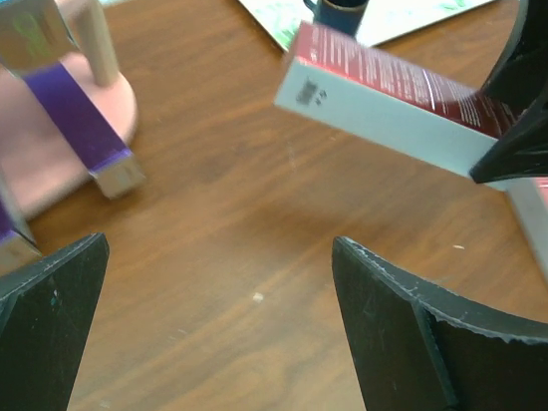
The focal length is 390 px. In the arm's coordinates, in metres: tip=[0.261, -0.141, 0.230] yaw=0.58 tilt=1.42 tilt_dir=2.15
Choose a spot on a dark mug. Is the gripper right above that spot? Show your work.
Dark mug: pixel (338, 9)
Spot straight below the gripper: (219, 349)
Error right in the picture ≈ 0.133 m
Error up in the picture ≈ 0.358 m
Picture right, in the arm's axes = (cos(yaw), sin(yaw)) = (cos(0.58), sin(0.58)) = (0.836, 0.548)
Picture up, in the arm's axes = (-sin(yaw), cos(yaw)) = (-0.548, 0.836)
Move = error right × picture right + error up × picture up = 0.133 × (0.836, 0.548) + 0.358 × (-0.548, 0.836) = (-0.085, 0.372) m
Goal = tip + move = (0.261, -0.141) + (-0.085, 0.372) = (0.176, 0.231) m
Length of the move = √((-0.085)² + 0.372²) = 0.382 m
Lined up (within 0.02 m)? 0.382 ≥ 0.02, so no
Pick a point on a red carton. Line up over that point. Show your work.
Red carton: pixel (343, 84)
Spot straight below the gripper: (219, 349)
Error right in the picture ≈ 0.080 m
Error up in the picture ≈ 0.134 m
Picture right, in the arm's axes = (cos(yaw), sin(yaw)) = (cos(0.58), sin(0.58)) = (0.836, 0.548)
Picture up, in the arm's axes = (-sin(yaw), cos(yaw)) = (-0.548, 0.836)
Move = error right × picture right + error up × picture up = 0.080 × (0.836, 0.548) + 0.134 × (-0.548, 0.836) = (-0.007, 0.156) m
Goal = tip + move = (0.261, -0.141) + (-0.007, 0.156) = (0.254, 0.015) m
Length of the move = √((-0.007)² + 0.156²) = 0.156 m
Lined up already (within 0.02 m)? 0.156 ≥ 0.02, so no
